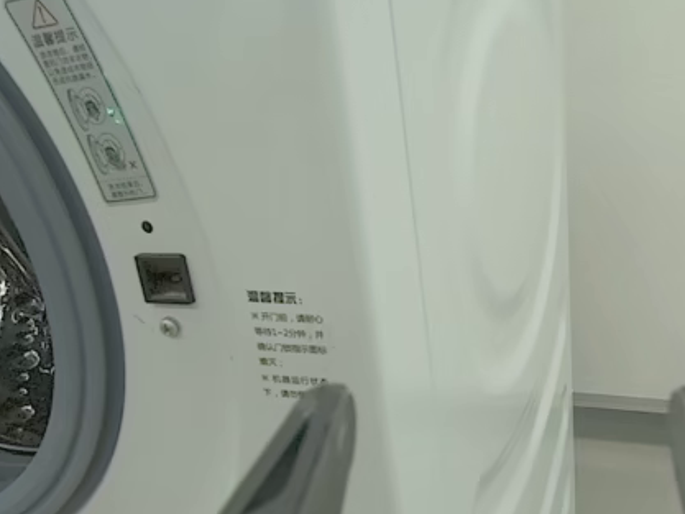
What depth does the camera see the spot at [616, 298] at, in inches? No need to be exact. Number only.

36

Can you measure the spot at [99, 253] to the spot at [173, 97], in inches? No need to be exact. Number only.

4

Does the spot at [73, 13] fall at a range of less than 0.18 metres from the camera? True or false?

False

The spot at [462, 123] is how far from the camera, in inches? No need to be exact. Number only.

16

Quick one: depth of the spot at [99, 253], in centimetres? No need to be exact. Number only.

36

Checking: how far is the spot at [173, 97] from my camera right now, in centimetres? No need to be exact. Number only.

30

